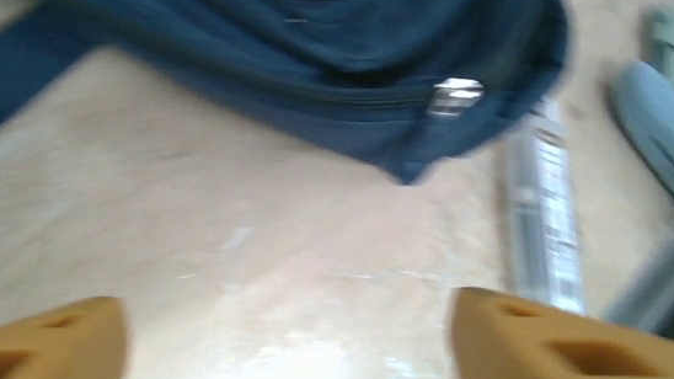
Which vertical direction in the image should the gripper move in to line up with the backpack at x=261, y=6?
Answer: up
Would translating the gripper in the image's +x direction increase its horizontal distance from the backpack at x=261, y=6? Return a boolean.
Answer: True
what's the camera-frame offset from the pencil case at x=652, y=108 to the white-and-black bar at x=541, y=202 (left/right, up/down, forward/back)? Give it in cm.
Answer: left 13.2, down 5.9 and back 8.6
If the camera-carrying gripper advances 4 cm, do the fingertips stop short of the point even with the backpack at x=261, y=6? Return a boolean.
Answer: True
